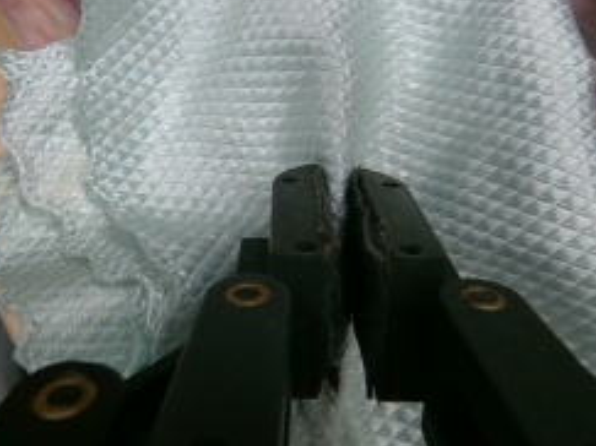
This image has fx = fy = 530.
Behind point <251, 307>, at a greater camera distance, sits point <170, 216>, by 3.5cm.
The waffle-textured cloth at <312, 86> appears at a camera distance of 9.8cm.
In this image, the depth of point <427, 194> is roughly 10.0cm.
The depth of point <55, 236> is 10.6cm.
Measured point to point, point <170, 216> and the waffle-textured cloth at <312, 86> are 3.6cm apart.
